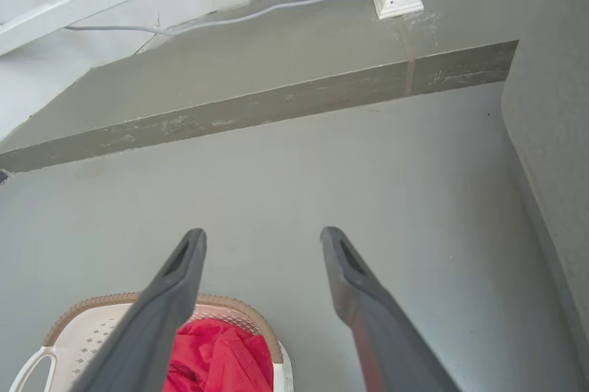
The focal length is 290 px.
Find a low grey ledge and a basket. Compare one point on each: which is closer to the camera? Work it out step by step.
Low grey ledge: pixel (252, 107), depth ≈ 52.4 cm
Basket: pixel (109, 299), depth ≈ 32.7 cm
Depths: 32.7 < 52.4
Answer: basket
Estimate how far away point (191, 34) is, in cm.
66.5
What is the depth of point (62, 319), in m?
0.324
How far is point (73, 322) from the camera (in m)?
0.330
